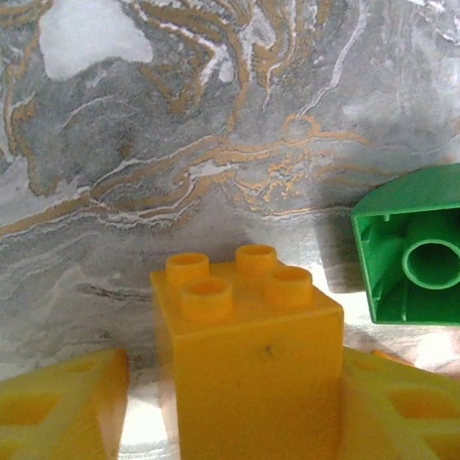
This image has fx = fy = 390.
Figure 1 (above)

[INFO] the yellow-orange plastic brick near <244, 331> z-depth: 0.07 meters
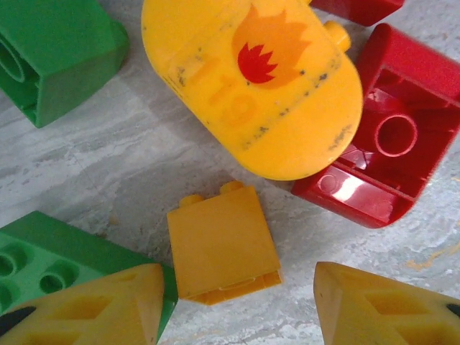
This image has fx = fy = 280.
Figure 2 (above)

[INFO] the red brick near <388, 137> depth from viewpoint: 0.09 meters
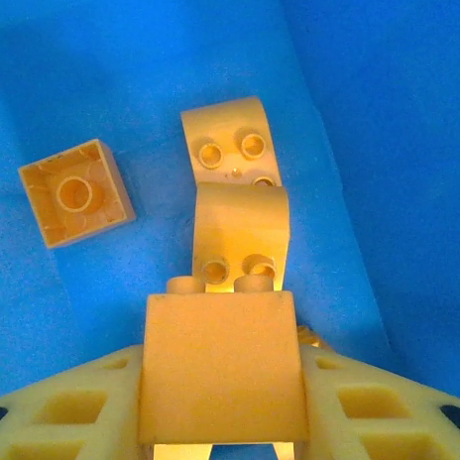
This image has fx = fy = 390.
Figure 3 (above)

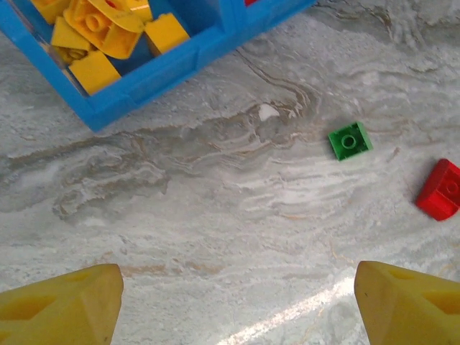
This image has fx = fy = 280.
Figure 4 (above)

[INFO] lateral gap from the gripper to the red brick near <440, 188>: right 0.21 meters
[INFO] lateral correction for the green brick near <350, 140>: right 0.12 meters
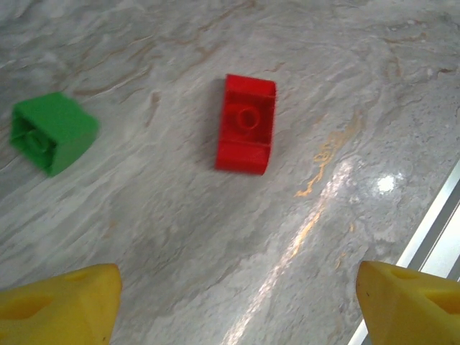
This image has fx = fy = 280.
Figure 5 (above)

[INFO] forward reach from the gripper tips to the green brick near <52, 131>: 0.07 meters
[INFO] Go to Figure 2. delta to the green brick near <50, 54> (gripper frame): left 0.05 meters, up 0.07 meters and forward 0.01 meters
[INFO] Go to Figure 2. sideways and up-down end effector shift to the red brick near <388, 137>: right 0.05 meters and up 0.04 meters
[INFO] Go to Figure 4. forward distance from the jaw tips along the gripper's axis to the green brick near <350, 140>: 0.21 meters
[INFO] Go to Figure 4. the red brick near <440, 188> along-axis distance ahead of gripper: 0.19 meters
